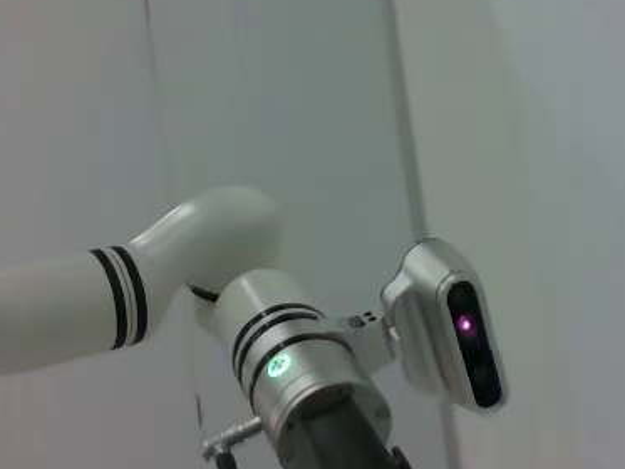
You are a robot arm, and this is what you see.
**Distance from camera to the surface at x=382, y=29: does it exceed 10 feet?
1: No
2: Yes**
1: No

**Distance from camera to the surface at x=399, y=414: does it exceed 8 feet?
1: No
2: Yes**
1: No

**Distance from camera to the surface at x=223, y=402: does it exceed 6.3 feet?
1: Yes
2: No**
2: No

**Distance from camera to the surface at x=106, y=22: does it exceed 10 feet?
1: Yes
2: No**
2: No

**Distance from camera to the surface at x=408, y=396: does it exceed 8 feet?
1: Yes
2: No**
2: No

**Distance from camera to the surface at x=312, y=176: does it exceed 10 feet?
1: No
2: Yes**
1: No

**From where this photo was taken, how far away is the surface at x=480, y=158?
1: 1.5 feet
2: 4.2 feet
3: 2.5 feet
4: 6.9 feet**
2: 4.2 feet

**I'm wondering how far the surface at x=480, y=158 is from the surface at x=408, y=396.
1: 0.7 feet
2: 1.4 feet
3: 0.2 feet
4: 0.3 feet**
2: 1.4 feet

